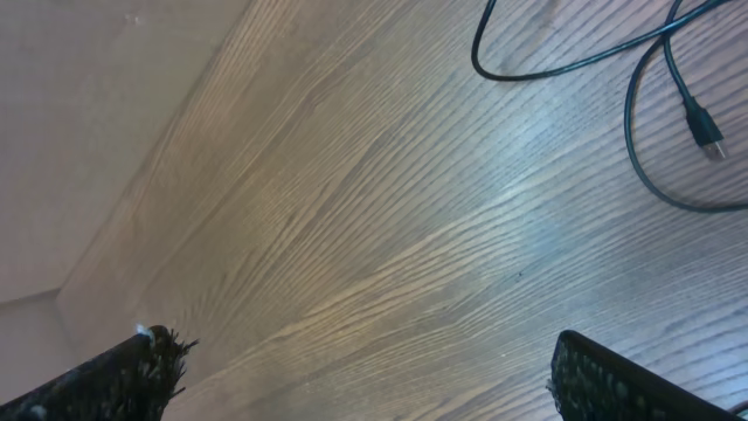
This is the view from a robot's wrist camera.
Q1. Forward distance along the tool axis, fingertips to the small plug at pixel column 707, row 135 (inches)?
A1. About 8.0 inches along the axis.

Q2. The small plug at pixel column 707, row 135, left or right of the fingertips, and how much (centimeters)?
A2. Estimate: 24.7 centimeters to the right.

